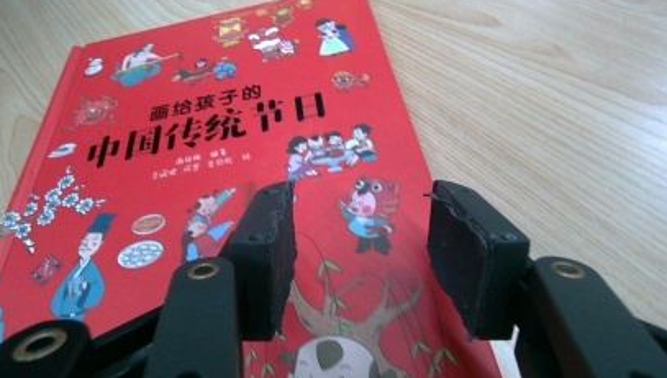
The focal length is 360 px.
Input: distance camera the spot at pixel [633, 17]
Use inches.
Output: 6.8 in
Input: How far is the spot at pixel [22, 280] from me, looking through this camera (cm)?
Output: 13.1 cm
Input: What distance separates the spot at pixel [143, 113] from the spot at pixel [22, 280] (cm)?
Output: 8.4 cm
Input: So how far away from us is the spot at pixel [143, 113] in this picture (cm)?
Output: 16.9 cm
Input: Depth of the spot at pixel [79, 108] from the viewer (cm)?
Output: 17.9 cm
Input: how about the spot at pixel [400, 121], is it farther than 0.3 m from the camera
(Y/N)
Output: N
